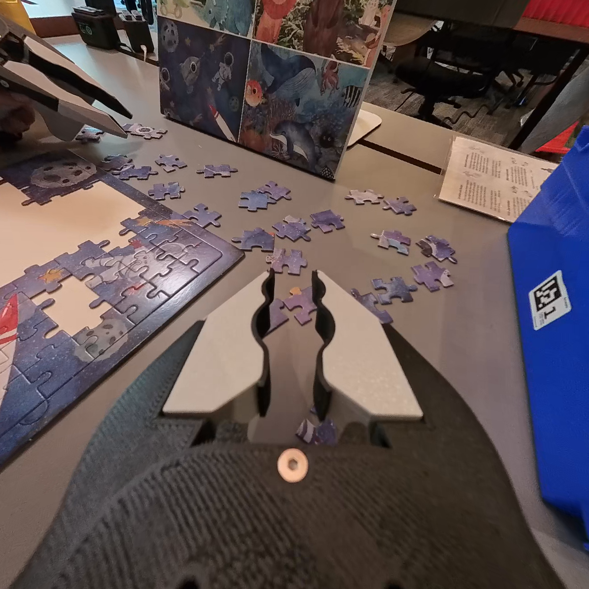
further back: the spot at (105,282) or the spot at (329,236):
spot at (329,236)
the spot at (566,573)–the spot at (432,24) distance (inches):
17.4
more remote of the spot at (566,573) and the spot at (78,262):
spot at (78,262)
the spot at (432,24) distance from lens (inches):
10.1
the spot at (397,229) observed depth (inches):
10.9
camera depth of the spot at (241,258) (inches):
9.2
